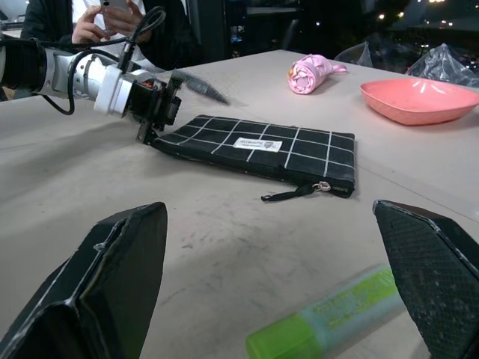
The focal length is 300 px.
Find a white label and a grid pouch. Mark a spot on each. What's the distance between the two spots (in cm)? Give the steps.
White label: pixel (247, 143), depth ≈ 35.8 cm
Grid pouch: pixel (313, 160), depth ≈ 31.9 cm
Offset across the image ≈ 7.3 cm
Depth offset = 35.8 - 31.9 = 3.9 cm
Distance = sqrt(offset across the image^2 + depth offset^2) = sqrt(7.3^2 + 3.9^2) = 8.3 cm
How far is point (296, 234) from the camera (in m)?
0.24
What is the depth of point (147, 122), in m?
0.33
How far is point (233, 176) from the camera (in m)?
0.33
